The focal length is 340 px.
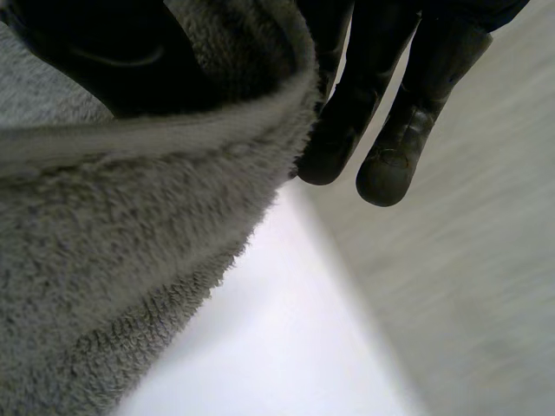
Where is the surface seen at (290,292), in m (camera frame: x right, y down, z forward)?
(0.023, 0.124, 0.485)

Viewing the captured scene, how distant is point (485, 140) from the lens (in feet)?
1.644

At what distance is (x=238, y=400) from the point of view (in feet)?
1.122

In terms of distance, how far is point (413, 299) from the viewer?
0.557m

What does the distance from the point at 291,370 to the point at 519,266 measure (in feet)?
1.157

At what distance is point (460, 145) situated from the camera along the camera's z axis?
51.9cm

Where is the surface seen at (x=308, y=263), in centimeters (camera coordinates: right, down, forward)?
(5.5, 9.4, 55.4)

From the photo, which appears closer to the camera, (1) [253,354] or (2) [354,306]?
(1) [253,354]

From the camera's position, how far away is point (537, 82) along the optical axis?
1.534 ft

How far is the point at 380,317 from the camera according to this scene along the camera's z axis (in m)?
0.585

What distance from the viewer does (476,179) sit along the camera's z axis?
508 millimetres

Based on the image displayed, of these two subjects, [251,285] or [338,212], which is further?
[338,212]

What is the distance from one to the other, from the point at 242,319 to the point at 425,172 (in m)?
0.366

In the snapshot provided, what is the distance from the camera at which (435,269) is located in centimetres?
53.9

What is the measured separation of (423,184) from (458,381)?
311 millimetres

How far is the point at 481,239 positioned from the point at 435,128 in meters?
0.183

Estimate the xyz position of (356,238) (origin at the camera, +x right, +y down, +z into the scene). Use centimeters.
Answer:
(14.6, 6.0, 60.7)

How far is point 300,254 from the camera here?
551 millimetres

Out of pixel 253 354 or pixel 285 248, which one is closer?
pixel 253 354

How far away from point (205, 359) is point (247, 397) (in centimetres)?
6.2

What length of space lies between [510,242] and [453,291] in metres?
0.109
